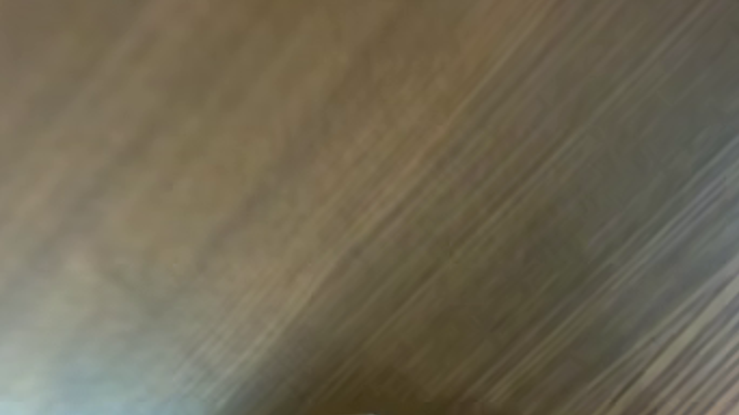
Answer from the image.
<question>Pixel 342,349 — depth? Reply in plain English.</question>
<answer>About 0.300 m from the camera.</answer>
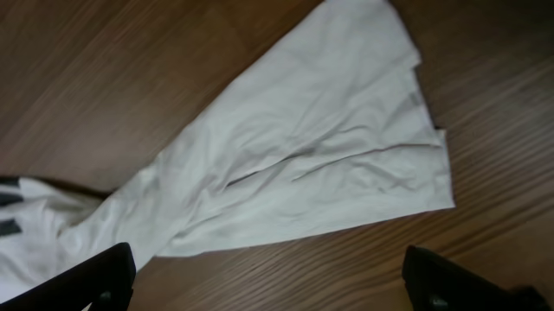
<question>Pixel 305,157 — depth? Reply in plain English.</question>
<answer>About 0.286 m from the camera.</answer>
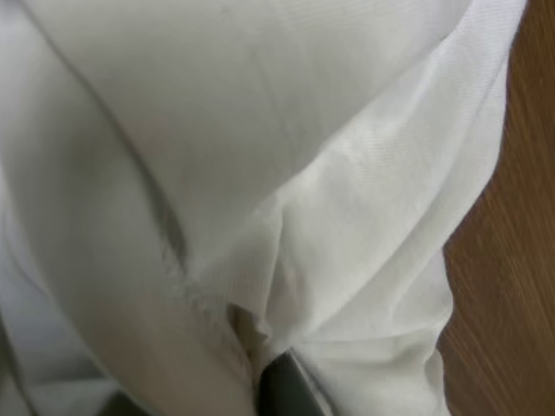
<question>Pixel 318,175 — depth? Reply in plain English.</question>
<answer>About 0.113 m from the camera.</answer>
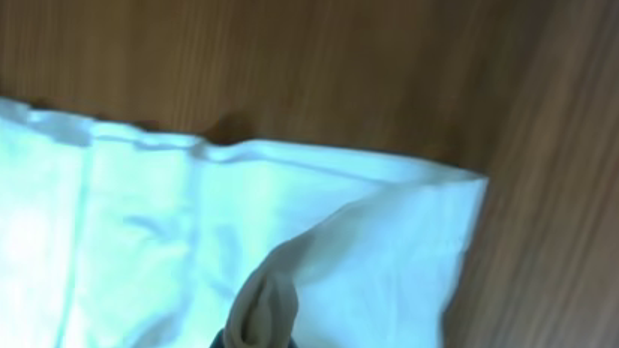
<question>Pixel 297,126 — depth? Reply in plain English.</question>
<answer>About 0.198 m from the camera.</answer>
